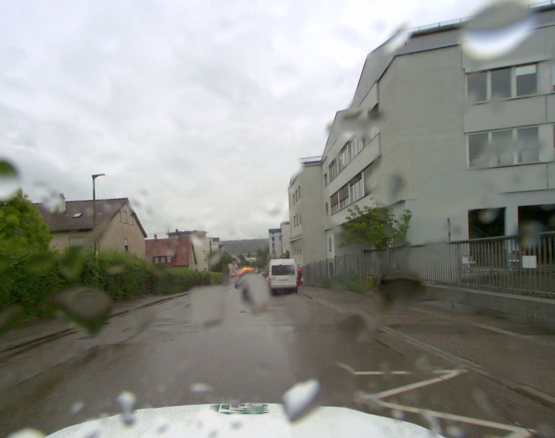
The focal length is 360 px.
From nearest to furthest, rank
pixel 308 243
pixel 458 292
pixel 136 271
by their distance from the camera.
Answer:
1. pixel 458 292
2. pixel 136 271
3. pixel 308 243

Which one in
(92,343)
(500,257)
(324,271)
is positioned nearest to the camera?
(92,343)

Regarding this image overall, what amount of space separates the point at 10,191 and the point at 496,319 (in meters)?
16.4

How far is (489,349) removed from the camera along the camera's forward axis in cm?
650

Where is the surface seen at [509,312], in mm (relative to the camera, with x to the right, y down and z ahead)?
(6069, 2527, 10200)

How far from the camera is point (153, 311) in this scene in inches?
570

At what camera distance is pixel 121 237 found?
30844 mm

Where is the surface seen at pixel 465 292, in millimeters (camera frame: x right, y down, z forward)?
(5793, 2367, 11966)

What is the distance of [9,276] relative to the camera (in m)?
9.71

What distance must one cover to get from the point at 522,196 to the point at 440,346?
17198 mm

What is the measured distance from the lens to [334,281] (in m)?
26.1

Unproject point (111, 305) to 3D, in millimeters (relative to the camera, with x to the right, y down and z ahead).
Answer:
(-8462, 4289, 16958)

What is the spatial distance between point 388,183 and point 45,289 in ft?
64.1

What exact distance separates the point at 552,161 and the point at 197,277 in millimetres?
35805

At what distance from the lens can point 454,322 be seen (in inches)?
389

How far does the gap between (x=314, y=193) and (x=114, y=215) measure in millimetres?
24841

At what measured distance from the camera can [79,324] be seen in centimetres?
1052

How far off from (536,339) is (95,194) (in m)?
16.8

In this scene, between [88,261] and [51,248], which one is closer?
[51,248]

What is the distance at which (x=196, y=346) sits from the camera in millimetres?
6905

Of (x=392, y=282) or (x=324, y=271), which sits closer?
(x=392, y=282)

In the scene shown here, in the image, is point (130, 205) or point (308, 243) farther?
point (308, 243)

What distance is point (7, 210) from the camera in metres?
12.7
